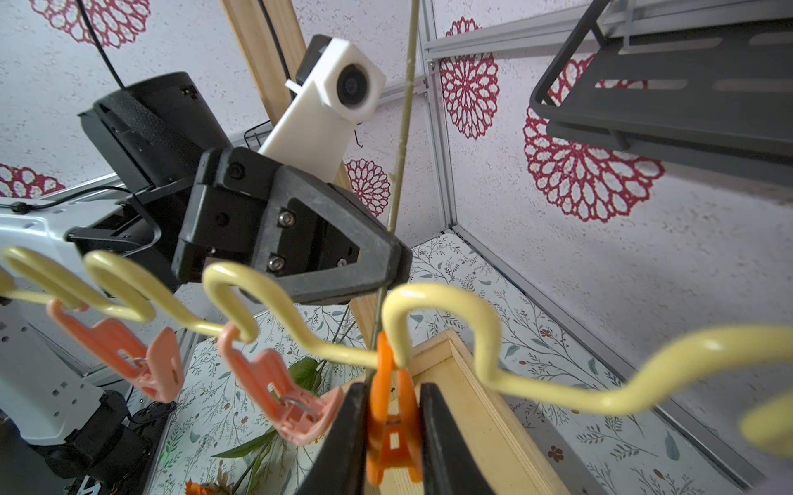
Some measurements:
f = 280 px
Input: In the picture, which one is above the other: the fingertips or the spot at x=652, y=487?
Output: The fingertips appear above the spot at x=652, y=487 in the picture.
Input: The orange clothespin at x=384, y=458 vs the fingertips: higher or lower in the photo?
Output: The orange clothespin at x=384, y=458 is lower in the photo.
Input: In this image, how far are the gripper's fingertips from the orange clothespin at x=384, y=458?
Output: About 1.6 cm from the orange clothespin at x=384, y=458.
